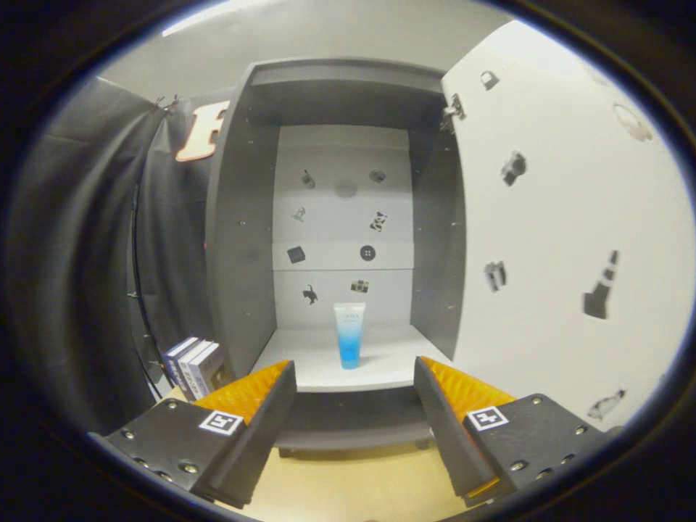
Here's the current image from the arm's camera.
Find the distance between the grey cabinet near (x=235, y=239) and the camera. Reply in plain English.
The depth is 33.8 centimeters.
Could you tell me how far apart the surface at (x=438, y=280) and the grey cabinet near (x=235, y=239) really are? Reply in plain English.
36.7 centimeters
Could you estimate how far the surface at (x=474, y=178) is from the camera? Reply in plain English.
I'd say 28.4 centimeters.
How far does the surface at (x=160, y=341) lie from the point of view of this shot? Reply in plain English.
Looks like 64.4 centimeters.
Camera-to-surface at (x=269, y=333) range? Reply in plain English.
Its depth is about 48.3 centimeters.
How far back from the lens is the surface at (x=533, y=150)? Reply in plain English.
It's 15.9 centimeters away.
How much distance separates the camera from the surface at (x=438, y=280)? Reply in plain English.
Depth: 42.8 centimeters.
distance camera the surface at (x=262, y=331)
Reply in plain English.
44.3 centimeters from the camera.
